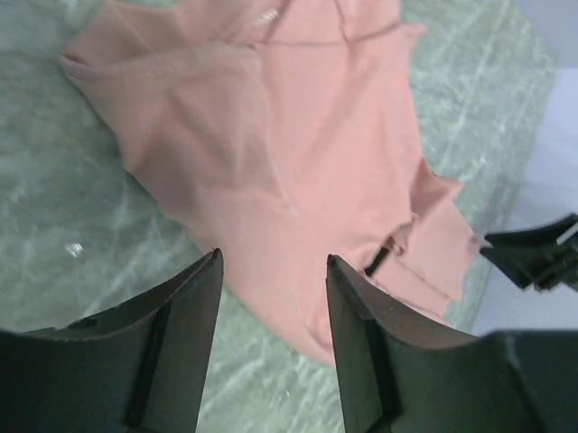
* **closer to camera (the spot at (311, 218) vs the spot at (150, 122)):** The spot at (150, 122)
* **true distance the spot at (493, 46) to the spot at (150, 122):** 44.7 cm
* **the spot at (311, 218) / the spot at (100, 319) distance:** 21.6 cm
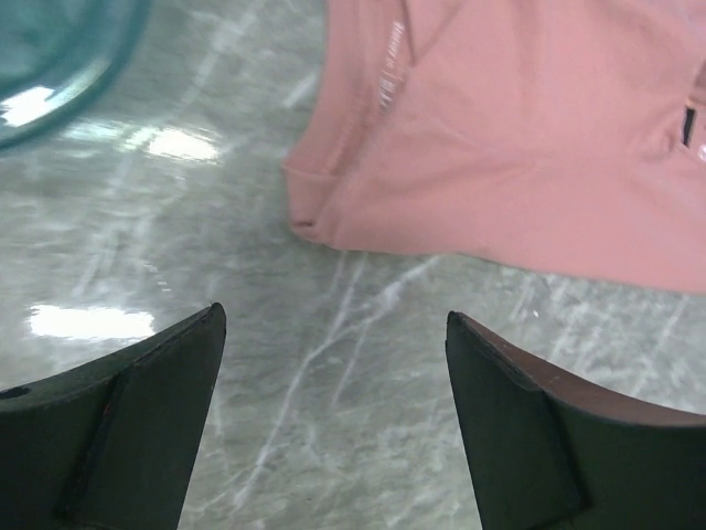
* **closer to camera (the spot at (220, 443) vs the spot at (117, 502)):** The spot at (117, 502)
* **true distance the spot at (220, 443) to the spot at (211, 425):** 1.3 cm
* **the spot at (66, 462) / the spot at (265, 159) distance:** 19.7 cm
